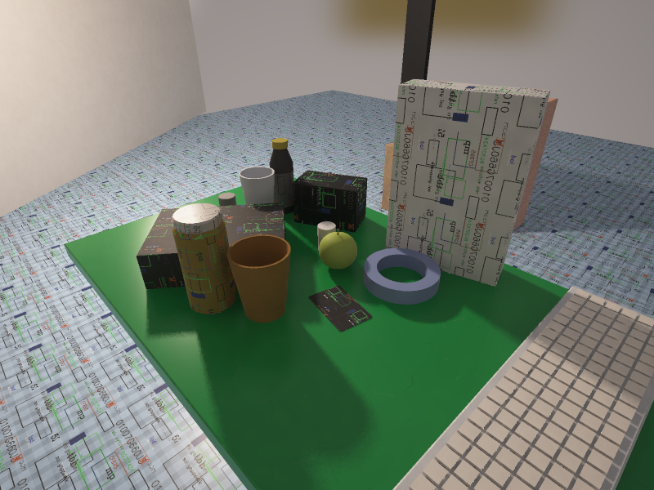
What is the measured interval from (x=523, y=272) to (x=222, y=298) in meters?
0.464

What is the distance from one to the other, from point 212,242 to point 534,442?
404mm

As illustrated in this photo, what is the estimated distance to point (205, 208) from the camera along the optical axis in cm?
51.0

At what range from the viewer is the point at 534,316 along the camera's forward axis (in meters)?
0.544

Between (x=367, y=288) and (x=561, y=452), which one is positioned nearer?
(x=561, y=452)

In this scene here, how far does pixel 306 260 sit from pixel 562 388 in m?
0.395

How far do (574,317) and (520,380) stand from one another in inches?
6.08

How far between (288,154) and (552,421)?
1.941 feet

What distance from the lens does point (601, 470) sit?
1.142ft

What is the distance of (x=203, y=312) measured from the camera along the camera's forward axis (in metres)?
0.542

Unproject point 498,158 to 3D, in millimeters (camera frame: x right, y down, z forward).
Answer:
(222, -113, 516)

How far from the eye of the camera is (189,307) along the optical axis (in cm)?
56.5

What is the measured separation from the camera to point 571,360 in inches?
17.90

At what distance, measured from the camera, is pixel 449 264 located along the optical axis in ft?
2.049

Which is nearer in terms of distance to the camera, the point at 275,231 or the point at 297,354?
the point at 297,354

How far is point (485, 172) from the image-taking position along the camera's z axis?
53.3cm

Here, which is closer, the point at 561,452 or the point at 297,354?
the point at 561,452

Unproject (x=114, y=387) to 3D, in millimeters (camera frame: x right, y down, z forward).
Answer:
(-790, 529, 1476)

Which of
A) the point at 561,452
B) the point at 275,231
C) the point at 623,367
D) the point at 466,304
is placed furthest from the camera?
the point at 275,231

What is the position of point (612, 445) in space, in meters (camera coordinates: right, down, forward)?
(0.263, 0.185, 0.367)

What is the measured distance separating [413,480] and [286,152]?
0.587m

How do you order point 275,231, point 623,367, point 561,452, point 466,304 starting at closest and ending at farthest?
point 561,452
point 623,367
point 466,304
point 275,231

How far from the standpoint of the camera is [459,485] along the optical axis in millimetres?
337
